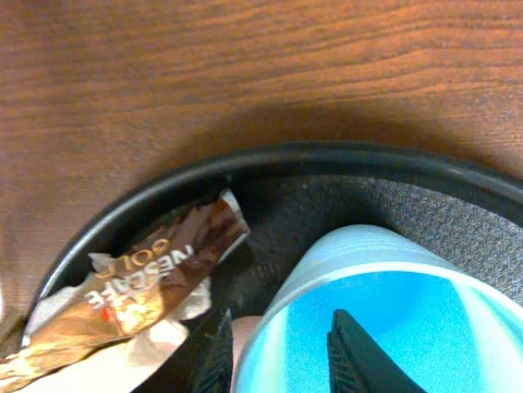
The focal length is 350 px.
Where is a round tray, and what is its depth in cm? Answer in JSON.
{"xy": [514, 235], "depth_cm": 14.7}
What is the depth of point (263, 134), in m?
0.17
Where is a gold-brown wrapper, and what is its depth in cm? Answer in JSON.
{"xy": [130, 295], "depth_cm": 14.2}
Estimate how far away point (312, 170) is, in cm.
15.4
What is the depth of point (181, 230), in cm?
15.3
